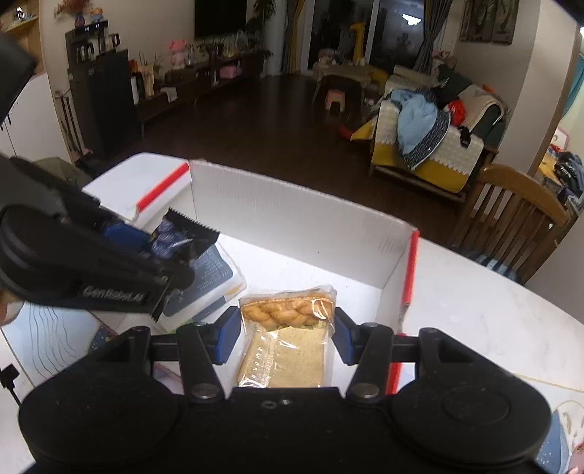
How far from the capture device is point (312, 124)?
240.4 cm

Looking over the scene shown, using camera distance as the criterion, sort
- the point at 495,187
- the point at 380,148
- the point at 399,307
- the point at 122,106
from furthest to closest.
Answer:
the point at 122,106
the point at 380,148
the point at 495,187
the point at 399,307

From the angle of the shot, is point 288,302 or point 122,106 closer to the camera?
point 288,302

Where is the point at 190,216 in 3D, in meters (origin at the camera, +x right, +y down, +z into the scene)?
(-0.132, -0.046, 0.355)

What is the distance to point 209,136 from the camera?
6.946 feet

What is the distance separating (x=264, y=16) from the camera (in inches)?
115.87

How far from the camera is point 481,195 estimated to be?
787 mm

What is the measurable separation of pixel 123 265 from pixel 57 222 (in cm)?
3.9

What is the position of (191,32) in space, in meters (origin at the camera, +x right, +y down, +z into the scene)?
(-1.114, -2.544, 2.286)

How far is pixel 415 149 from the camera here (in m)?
1.370

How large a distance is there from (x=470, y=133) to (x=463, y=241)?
95.5 centimetres

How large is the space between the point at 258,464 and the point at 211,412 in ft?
0.057

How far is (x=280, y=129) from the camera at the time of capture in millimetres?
2267

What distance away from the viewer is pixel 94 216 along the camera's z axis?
6.01 inches

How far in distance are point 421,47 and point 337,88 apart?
190.3 cm

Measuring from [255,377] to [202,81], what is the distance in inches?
126.87

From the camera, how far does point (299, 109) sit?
266.9 centimetres

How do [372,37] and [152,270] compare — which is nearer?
[152,270]

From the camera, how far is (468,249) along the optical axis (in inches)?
33.71

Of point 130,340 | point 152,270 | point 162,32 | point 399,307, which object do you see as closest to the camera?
point 130,340

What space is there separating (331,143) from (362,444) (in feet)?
7.604

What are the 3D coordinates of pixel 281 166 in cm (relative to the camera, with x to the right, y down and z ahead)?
(-3.6, -57.9, 183.3)

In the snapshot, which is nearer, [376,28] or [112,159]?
[112,159]
